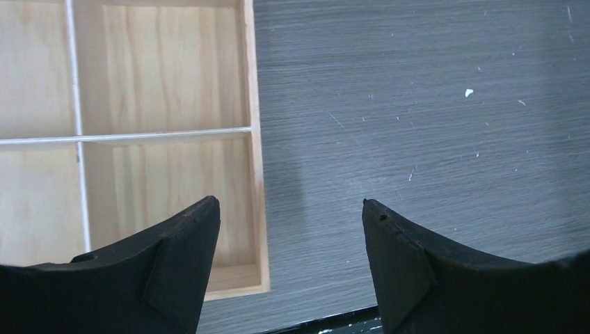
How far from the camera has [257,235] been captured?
0.23m

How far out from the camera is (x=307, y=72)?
264 millimetres

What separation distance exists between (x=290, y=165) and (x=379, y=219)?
14.9 centimetres

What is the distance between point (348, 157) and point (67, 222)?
0.23 metres

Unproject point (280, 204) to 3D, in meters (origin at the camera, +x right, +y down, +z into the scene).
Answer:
(-0.013, 0.031, 0.261)

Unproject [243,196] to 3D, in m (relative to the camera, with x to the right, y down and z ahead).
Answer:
(-0.042, 0.023, 0.251)

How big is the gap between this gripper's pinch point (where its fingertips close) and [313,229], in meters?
0.12

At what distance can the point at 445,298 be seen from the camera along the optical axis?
0.07 m

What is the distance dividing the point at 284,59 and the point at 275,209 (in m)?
0.13

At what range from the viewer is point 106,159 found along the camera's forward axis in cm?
21.8

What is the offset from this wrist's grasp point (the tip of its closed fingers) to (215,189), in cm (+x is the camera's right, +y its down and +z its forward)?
(-6.3, -0.1, 9.6)

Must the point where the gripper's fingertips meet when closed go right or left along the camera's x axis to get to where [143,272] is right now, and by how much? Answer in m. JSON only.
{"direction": "left", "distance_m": 0.036}

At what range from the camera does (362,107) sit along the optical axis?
0.28 metres

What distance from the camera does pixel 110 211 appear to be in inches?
8.62

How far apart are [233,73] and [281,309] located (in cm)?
20.7

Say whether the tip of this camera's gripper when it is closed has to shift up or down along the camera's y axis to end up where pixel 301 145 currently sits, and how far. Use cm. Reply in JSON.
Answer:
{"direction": "up", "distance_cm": 3.9}

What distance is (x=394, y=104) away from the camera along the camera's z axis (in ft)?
0.92

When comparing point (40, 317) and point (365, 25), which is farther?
point (365, 25)

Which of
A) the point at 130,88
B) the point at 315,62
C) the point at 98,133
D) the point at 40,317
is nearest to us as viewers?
the point at 40,317

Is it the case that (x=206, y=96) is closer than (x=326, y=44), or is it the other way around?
(x=206, y=96)

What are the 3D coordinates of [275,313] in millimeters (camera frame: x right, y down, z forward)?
(-16, 126, 261)

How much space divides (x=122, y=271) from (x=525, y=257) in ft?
1.25

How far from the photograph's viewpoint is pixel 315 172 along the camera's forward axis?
267mm

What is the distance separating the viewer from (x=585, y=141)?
328mm

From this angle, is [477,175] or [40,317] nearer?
[40,317]

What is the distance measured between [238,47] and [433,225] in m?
0.24

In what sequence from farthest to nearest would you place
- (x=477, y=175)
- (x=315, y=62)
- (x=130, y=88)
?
1. (x=477, y=175)
2. (x=315, y=62)
3. (x=130, y=88)
